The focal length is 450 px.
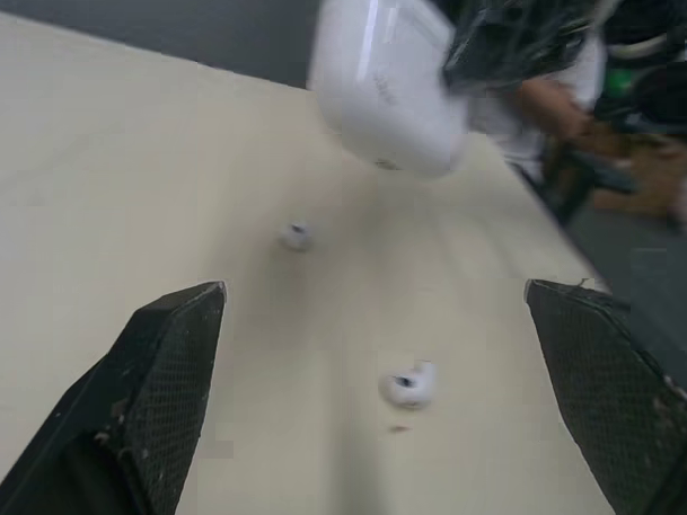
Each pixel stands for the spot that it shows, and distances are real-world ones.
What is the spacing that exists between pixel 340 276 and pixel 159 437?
0.203m

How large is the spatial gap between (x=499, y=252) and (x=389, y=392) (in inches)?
7.02

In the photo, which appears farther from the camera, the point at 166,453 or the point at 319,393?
the point at 319,393

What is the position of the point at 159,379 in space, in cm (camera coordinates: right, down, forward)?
(-2.7, 1.8, 6.5)

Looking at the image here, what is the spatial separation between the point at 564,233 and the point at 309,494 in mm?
360

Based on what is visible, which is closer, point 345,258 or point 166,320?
point 166,320

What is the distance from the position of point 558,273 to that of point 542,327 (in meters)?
0.266

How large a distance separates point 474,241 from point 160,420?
1.005 feet

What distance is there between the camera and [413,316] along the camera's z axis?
25.0 centimetres

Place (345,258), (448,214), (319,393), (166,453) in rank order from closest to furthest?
(166,453) < (319,393) < (345,258) < (448,214)

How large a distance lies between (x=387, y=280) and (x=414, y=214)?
98mm

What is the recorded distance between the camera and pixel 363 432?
0.182 m

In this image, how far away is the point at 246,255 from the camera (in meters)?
0.263

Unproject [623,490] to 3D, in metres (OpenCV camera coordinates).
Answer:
(0.042, 0.035, 0.067)

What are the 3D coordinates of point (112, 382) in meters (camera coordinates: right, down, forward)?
(-0.032, 0.017, 0.061)

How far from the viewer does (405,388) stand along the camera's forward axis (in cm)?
19.9

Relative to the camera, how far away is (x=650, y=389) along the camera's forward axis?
0.203 feet

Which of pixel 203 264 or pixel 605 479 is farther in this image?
pixel 203 264

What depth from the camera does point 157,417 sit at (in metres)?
0.064

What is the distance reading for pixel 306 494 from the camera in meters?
0.156

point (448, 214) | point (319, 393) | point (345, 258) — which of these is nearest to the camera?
point (319, 393)

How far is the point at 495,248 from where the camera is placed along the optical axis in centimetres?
34.2

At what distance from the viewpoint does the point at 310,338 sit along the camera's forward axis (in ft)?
0.714
